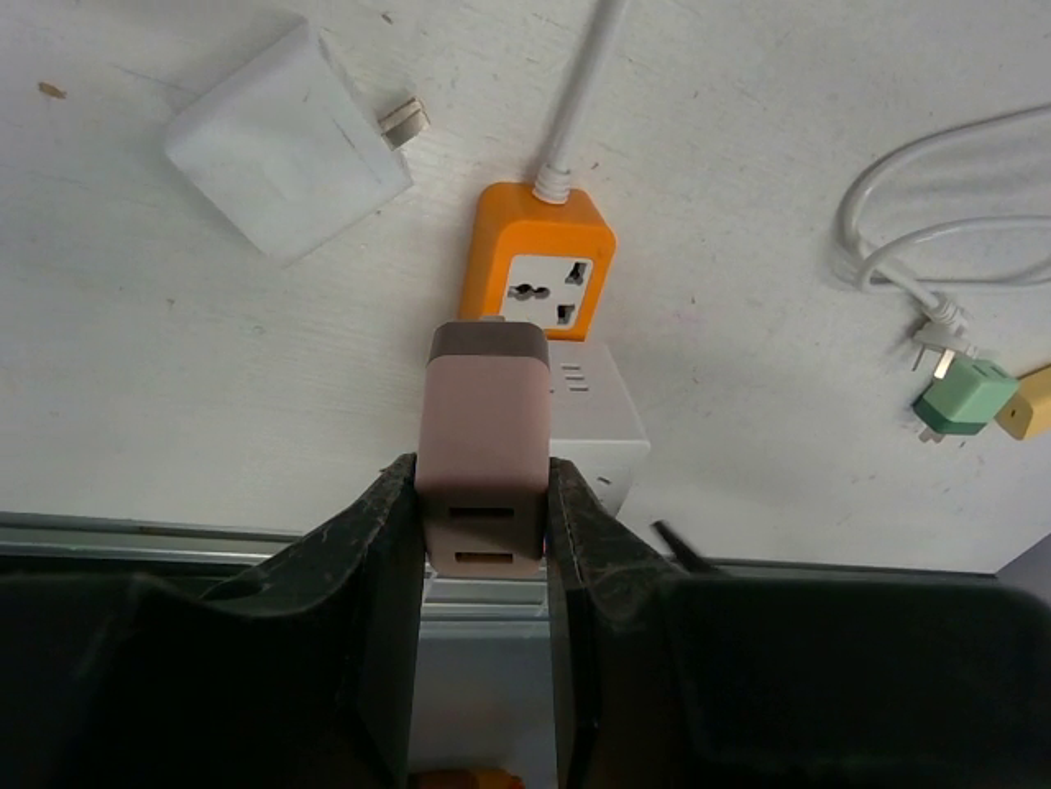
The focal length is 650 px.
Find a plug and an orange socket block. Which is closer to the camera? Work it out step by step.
Plug: pixel (961, 401), depth ≈ 40.1 cm
Orange socket block: pixel (516, 226), depth ≈ 23.5 cm
Depths: 23.5 < 40.1
Answer: orange socket block
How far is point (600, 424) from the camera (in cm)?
23.6
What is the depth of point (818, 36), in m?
0.245
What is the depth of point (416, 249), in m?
0.265
